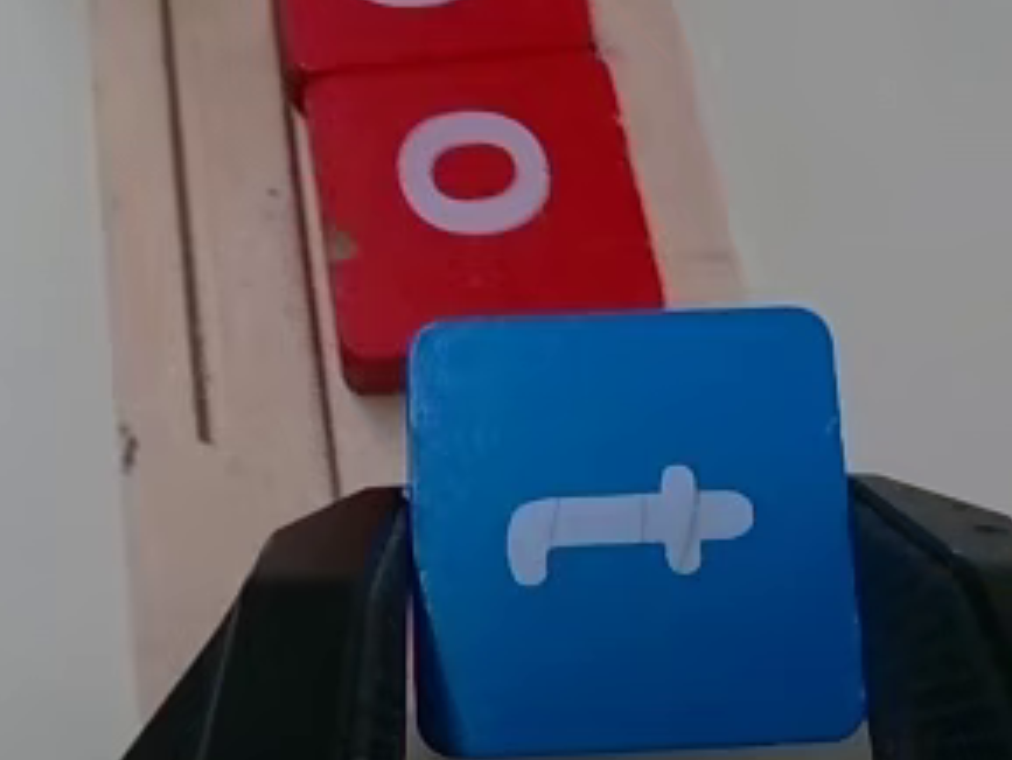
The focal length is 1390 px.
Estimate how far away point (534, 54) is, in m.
0.13
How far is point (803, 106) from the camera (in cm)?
14.2
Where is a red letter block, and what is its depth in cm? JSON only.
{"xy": [477, 187], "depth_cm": 12.2}
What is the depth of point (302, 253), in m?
0.13
